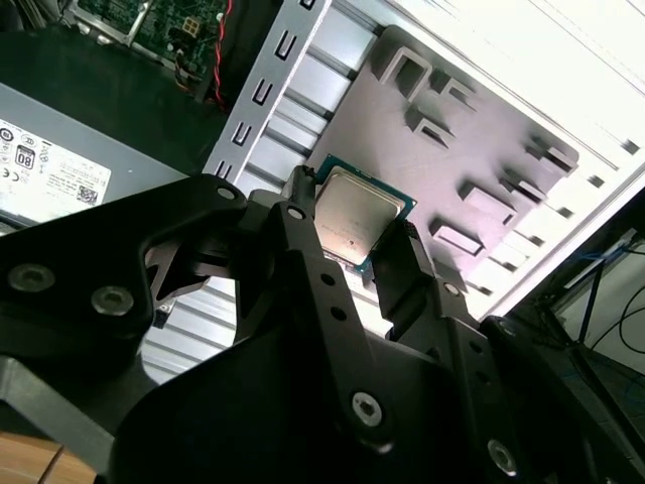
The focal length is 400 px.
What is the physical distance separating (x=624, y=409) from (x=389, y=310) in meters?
1.30

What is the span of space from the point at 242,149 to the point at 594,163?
1.159 ft

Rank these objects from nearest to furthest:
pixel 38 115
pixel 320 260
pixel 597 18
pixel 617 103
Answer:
1. pixel 320 260
2. pixel 38 115
3. pixel 597 18
4. pixel 617 103

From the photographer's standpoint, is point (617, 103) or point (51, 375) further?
point (617, 103)

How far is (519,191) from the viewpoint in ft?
1.19

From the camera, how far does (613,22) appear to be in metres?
0.31

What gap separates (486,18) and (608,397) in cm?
119.0

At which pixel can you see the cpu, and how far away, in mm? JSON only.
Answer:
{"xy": [355, 214], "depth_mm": 146}

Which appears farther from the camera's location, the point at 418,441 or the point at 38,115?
the point at 38,115

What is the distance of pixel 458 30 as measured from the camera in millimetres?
314

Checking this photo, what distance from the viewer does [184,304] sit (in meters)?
0.47

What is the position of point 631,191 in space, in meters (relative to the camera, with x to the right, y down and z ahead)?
(0.308, -0.048, 0.392)

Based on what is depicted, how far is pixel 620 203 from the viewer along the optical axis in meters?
0.40

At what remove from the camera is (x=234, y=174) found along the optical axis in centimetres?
19.8

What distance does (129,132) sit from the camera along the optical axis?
334 millimetres

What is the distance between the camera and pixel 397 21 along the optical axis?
0.31m

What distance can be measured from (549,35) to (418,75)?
4.64 inches

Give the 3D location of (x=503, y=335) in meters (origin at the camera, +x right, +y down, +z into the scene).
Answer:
(0.050, 0.026, 0.110)
